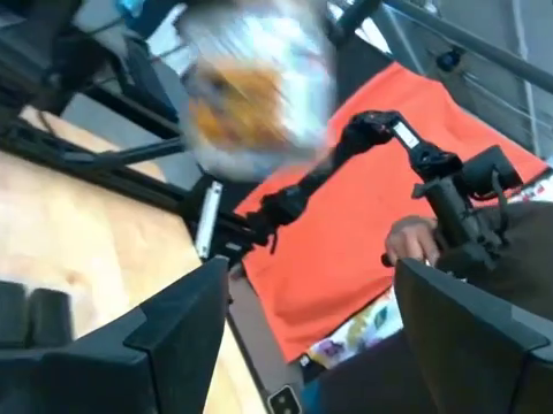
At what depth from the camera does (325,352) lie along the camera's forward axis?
2.044 meters

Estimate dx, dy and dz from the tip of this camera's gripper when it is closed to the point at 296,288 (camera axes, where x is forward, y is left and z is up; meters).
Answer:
(2.263, -0.117, -0.496)

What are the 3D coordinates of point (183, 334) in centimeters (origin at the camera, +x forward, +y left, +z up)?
(6.9, 1.7, -2.4)

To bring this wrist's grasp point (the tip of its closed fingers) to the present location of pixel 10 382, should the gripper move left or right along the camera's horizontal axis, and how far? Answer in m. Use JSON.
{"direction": "left", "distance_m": 0.035}

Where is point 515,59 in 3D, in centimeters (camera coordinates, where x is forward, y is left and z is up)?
(196.6, -126.2, 78.2)

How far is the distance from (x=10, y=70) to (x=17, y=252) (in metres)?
0.231

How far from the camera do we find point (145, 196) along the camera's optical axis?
0.709m

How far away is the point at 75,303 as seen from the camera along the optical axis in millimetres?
430

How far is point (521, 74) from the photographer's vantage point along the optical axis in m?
1.943

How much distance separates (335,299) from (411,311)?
85.95 inches

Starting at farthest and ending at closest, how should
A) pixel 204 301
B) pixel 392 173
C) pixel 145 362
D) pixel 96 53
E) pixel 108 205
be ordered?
pixel 392 173 > pixel 96 53 > pixel 108 205 > pixel 204 301 > pixel 145 362

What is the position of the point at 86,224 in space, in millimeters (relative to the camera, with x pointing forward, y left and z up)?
(546, 280, -26)

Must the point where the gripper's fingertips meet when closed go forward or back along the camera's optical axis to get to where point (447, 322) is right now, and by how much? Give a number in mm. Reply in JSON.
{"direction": "back", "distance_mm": 32}

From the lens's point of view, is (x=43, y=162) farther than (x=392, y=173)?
No

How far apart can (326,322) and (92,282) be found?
1918mm

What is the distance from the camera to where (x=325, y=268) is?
7.539 feet

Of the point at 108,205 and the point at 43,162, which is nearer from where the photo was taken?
the point at 43,162

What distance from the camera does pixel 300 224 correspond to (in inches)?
99.52

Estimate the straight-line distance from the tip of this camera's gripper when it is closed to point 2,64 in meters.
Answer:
0.533

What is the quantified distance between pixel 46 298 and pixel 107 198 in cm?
35.3

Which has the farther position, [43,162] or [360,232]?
[360,232]

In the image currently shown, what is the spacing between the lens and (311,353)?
7.015 ft

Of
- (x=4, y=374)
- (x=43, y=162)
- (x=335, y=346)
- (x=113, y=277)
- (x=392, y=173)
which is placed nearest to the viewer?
(x=4, y=374)

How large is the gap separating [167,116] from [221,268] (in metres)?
0.914

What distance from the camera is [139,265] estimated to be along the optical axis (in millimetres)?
567

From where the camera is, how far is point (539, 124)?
3.166 meters

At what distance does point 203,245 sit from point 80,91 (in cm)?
45.9
